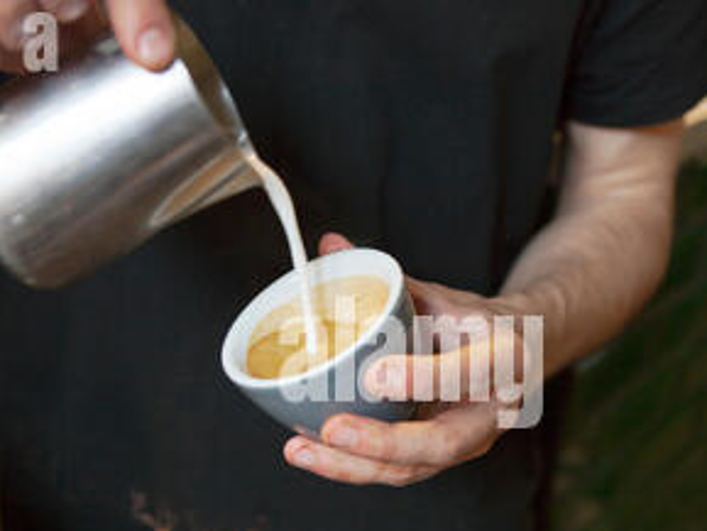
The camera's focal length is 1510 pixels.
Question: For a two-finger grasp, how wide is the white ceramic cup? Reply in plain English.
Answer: A grasp on the white ceramic cup requires a jaw opening of about 74 mm.

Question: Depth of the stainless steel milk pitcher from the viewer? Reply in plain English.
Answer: The stainless steel milk pitcher is at a depth of 576 mm.

